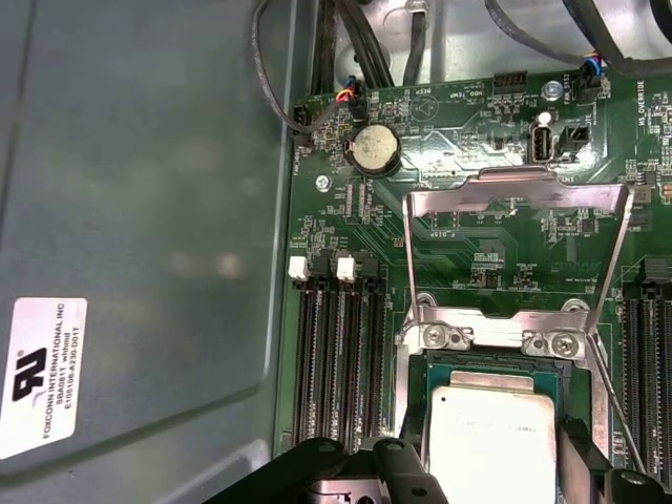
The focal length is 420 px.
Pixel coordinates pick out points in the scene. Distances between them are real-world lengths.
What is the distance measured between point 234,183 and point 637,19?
17.3cm

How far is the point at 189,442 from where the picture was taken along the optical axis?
0.130m

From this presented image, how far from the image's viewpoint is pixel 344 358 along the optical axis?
0.560 ft

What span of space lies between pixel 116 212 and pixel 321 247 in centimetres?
9.4

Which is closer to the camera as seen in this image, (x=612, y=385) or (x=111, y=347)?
(x=111, y=347)

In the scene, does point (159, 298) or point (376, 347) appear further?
point (376, 347)

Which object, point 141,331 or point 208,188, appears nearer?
point 141,331

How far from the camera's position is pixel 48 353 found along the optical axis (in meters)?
0.083

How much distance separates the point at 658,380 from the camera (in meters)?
0.140

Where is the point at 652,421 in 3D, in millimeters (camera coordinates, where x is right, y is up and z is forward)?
(108, -55, 140)

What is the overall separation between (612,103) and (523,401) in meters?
0.115

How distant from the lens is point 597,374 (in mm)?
145

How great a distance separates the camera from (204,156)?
13.3 centimetres

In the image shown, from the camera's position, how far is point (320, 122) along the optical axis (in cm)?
17.1

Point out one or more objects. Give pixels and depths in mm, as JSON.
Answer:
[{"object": "cpu", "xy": [491, 441], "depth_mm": 147}]

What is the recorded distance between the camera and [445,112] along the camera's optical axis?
17.1cm

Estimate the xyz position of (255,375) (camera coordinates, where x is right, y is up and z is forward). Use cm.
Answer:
(-3.2, -4.7, 16.8)

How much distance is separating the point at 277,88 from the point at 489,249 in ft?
0.358
